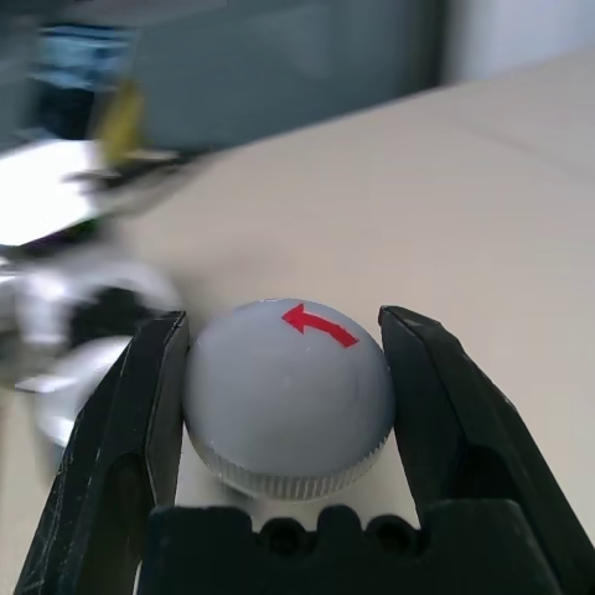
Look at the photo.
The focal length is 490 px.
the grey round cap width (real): 4.7 centimeters
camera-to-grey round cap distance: 10.2 centimeters
